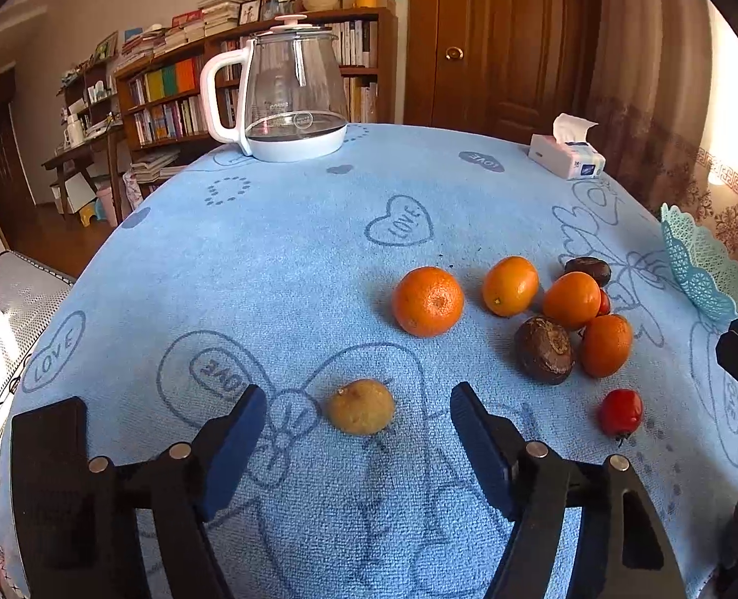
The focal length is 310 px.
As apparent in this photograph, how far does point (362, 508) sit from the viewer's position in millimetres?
107

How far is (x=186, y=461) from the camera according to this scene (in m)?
0.062

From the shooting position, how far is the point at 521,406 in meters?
0.146

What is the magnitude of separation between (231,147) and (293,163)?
14.6 centimetres

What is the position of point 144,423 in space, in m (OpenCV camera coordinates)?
(-0.117, 0.064, 0.121)

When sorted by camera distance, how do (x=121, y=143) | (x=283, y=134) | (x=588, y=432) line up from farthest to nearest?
(x=121, y=143)
(x=283, y=134)
(x=588, y=432)

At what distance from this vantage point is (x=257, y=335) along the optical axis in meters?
0.172

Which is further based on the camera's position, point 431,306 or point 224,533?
point 431,306

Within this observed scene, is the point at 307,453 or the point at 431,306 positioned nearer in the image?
the point at 307,453

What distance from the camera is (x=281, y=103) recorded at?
328mm

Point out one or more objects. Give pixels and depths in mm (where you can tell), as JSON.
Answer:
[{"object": "glass kettle", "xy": [288, 100]}, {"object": "dark brown fruit", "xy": [544, 350], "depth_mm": 147}, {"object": "small red fruit", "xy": [620, 411]}, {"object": "small tan fruit", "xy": [361, 407], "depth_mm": 124}]

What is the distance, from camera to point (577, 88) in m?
0.880

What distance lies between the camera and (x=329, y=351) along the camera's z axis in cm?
16.8

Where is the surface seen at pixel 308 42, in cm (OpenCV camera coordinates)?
(-7.2, -32.8, 28.8)

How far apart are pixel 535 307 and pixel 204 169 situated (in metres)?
0.401

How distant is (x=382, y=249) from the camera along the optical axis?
23.4 centimetres

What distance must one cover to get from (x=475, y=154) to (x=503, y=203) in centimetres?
16.6

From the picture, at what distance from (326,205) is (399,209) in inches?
2.65
